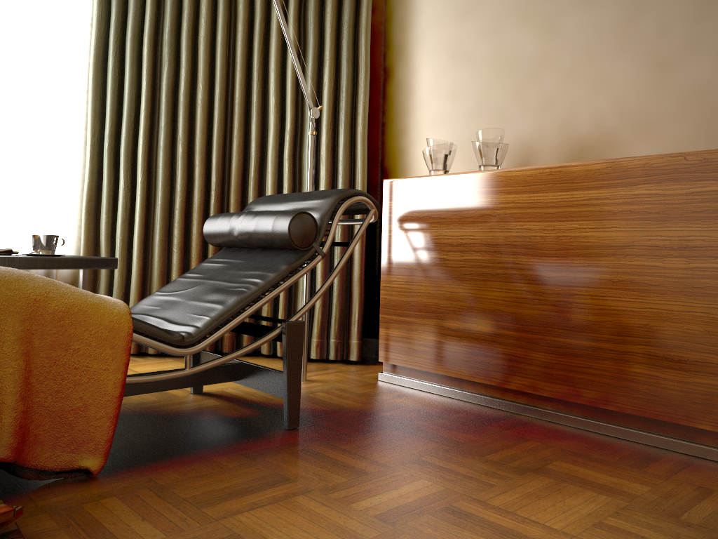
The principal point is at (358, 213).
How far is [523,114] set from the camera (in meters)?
2.80

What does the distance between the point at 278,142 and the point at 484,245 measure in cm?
138

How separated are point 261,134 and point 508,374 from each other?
1807mm

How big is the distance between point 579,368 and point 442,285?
64 centimetres

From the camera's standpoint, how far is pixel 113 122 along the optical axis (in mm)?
3261

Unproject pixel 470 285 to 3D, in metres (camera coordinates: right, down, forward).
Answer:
(0.43, 0.28, 2.41)

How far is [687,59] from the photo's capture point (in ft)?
7.55

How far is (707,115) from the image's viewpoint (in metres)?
2.24

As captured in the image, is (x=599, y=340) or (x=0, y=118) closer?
(x=599, y=340)

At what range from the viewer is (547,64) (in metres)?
2.72

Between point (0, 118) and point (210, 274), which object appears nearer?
point (210, 274)

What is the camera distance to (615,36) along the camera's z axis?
2.51m

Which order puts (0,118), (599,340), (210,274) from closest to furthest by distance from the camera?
(599,340), (210,274), (0,118)

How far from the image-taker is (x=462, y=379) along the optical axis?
2447 mm

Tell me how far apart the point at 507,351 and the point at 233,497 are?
47.4 inches

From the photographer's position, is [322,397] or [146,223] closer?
[322,397]

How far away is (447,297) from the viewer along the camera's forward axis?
8.17 feet

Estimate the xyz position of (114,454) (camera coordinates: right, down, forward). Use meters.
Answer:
(-0.67, 0.65, 1.69)

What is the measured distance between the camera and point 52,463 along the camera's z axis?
146 cm

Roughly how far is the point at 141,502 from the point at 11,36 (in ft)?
8.72

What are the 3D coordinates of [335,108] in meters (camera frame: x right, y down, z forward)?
(-0.13, -0.56, 3.31)

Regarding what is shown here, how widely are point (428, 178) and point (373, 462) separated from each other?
1.26 meters

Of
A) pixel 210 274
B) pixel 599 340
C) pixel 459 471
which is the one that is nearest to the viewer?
pixel 459 471
